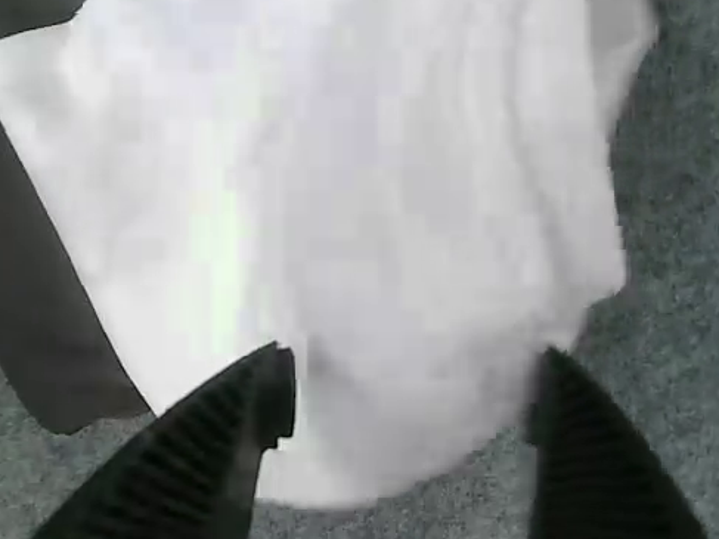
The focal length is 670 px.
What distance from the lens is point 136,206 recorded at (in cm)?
18.8

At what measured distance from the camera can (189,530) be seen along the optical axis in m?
0.086

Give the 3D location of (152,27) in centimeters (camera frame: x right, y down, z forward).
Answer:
(-5.5, -6.4, 17.8)

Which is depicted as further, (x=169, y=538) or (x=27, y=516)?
(x=27, y=516)

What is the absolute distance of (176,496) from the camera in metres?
0.091

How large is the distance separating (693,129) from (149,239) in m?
0.175

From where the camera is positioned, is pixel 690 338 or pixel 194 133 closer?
pixel 194 133

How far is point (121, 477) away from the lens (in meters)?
0.093

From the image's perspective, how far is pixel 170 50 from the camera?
179 millimetres

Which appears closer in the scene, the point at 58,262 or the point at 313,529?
the point at 58,262

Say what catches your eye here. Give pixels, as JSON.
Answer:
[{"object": "white shirt", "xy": [327, 152]}]

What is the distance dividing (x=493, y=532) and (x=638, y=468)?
0.172 m

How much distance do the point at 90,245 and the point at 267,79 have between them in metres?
0.070

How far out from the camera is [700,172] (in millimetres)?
226

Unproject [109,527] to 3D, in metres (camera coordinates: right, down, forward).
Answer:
(-0.031, 0.033, 0.084)

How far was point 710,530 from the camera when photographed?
256mm

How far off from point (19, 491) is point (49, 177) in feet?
0.395

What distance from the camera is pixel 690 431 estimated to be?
24.7cm
